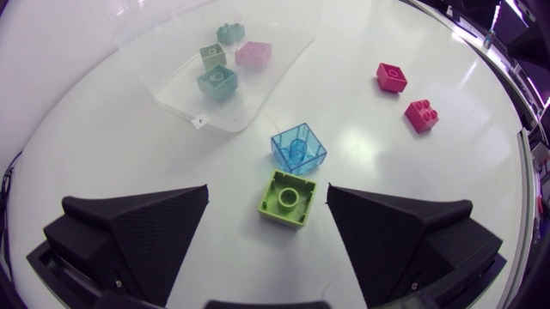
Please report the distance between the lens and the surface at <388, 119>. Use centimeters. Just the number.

18.3

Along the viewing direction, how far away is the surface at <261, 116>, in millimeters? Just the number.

189

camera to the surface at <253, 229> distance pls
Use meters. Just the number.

0.132

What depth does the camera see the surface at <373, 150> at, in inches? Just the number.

6.4

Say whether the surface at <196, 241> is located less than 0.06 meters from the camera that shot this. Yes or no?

No

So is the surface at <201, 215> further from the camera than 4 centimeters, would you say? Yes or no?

Yes

